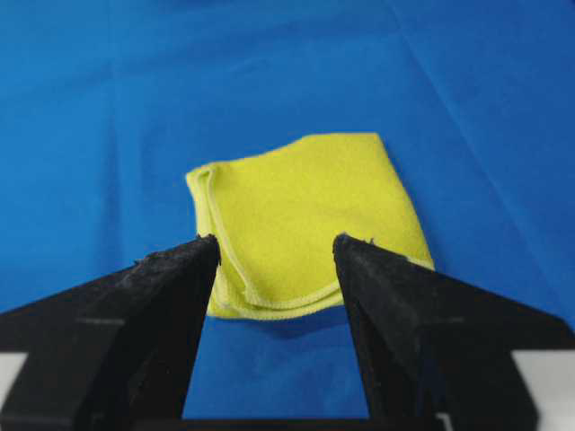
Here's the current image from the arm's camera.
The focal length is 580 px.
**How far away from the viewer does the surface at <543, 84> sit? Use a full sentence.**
The camera is separated from the surface at <543, 84> by 0.499 metres.

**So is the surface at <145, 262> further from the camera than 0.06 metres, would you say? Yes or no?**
yes

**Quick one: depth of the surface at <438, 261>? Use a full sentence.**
Along the camera's viewing axis, the surface at <438, 261> is 0.386 metres out.

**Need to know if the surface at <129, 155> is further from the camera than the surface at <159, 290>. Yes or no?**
yes

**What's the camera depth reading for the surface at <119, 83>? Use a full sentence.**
The distance between the lens and the surface at <119, 83> is 0.554 metres.

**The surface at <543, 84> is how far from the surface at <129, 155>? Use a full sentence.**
The distance of the surface at <129, 155> from the surface at <543, 84> is about 0.355 metres.

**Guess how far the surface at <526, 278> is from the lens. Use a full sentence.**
From where the picture was taken, the surface at <526, 278> is about 0.371 metres away.

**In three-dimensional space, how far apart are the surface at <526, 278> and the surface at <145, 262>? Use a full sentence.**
Taking depth into account, the surface at <526, 278> and the surface at <145, 262> are 0.311 metres apart.

